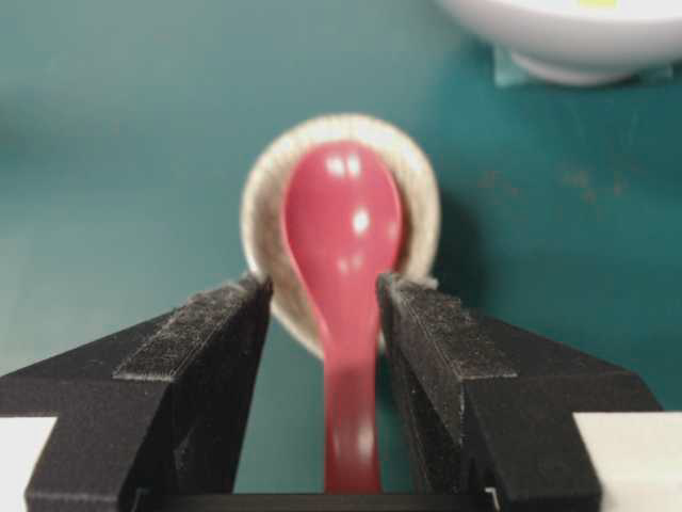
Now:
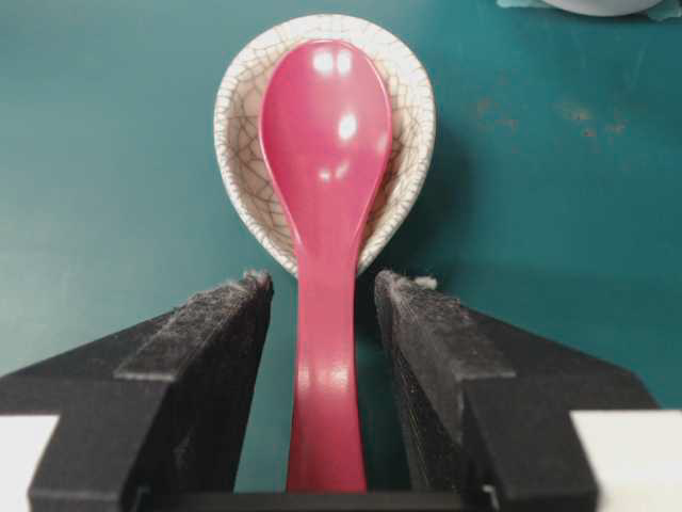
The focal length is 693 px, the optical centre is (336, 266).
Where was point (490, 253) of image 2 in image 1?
[504, 318]
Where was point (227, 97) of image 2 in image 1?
[252, 200]
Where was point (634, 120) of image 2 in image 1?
[632, 179]
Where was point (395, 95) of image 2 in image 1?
[402, 183]
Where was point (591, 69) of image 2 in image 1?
[588, 136]
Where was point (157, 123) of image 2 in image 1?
[195, 223]
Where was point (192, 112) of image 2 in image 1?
[225, 211]
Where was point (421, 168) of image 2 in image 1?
[431, 244]
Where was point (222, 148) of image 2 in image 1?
[249, 245]
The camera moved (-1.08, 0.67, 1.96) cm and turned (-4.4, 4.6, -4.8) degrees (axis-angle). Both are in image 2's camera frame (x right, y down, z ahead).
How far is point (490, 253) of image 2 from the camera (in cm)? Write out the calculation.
Same point in image 1: (504, 318)
Lens distortion: small
Corrected for the turn = (504, 318) rotated by (4.4, -4.6, 4.8) degrees = (443, 276)
Disparity in x = 443 - 490 = -47 px
Pixels from centre = 443 - 336 = 107 px
Depth = (focal length · move right - pixels from centre · move ahead) / disparity = (693 · (-1.08) - 107 · 1.96) / (-47) = (-748.44 - 209.72) / (-47) = -958.16 / (-47) = 20.4 cm
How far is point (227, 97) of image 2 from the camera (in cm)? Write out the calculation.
Same point in image 1: (252, 200)
Lens distortion: small
Corrected for the turn = (252, 200) rotated by (4.4, -4.6, 4.8) degrees = (202, 135)
Disparity in y = 135 - 97 = 38 px
Pixels from centre = 135 - 266 = -131 px
Depth = (focal length · move down - pixels from centre · move ahead) / disparity = (693 · 0.67 - (-131) · 1.96) / 38 = (464.31 - (-256.76)) / 38 = 721.07 / 38 = 19.0 cm
